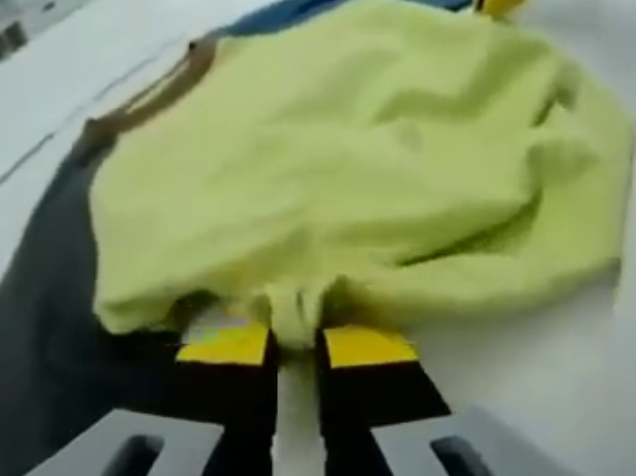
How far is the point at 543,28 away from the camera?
22.1 cm

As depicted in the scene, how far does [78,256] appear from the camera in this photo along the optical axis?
17.6 cm

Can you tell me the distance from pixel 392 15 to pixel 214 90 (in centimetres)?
13.2

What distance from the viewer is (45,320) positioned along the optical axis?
0.155 metres

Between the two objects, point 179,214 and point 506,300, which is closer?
point 506,300

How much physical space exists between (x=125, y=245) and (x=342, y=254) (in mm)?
99

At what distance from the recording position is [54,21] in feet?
4.865

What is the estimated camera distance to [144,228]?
166mm

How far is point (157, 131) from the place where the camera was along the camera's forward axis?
8.81 inches

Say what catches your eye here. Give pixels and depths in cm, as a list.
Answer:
- yellow shirt [368,168]: 15.6 cm
- grey panel [30,351]: 14.6 cm

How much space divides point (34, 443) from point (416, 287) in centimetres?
16.8

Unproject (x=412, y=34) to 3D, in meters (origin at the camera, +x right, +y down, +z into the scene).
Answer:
(0.061, -0.124, 0.214)

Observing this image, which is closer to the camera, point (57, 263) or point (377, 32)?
point (57, 263)

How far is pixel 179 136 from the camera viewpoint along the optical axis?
0.214m

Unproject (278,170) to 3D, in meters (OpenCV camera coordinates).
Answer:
(-0.017, -0.030, 0.170)

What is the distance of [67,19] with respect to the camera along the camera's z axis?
62.4 cm

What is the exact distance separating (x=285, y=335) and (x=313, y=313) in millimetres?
11

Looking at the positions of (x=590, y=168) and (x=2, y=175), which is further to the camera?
(x=2, y=175)
